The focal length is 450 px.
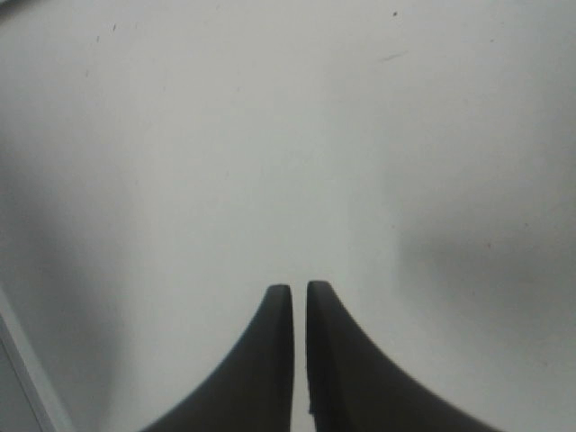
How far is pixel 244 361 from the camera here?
0.079 meters

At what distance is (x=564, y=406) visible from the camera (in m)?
0.155

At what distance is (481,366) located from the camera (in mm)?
165

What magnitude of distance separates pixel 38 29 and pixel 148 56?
0.103m

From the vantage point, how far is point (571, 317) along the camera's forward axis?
15.4cm

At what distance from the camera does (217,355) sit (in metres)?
0.211

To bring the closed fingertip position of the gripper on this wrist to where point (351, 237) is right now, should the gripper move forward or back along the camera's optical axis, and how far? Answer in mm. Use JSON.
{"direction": "forward", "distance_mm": 65}

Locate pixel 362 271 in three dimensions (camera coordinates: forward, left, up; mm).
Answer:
(183, -30, -29)

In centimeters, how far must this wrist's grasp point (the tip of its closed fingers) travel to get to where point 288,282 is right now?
7.6

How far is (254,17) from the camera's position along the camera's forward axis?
20.9 centimetres

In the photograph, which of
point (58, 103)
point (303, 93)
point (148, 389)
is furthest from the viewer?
point (58, 103)

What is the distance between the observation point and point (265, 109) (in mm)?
205

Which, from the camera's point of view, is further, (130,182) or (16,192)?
(16,192)

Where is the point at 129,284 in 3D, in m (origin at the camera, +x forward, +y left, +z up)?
(0.236, 0.083, -0.044)

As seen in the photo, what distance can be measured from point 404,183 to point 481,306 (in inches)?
2.09

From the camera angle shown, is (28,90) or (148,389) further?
(28,90)

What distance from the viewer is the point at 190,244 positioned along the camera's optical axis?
219 mm

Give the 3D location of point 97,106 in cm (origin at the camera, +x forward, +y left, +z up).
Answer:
(25.5, 10.7, 5.2)

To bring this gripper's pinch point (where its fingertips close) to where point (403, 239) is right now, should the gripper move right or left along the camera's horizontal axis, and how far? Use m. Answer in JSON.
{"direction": "right", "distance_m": 0.045}

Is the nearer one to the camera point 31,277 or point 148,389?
point 148,389

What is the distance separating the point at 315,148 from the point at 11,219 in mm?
209

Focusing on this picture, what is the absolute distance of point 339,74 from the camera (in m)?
0.190

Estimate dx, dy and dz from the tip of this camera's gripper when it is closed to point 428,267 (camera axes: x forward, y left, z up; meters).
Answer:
(0.052, -0.054, 0.005)

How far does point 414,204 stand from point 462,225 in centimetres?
1.9

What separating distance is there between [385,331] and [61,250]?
0.190 m

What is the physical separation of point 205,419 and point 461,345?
0.133 meters

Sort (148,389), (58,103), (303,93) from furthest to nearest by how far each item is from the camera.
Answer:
1. (58,103)
2. (148,389)
3. (303,93)
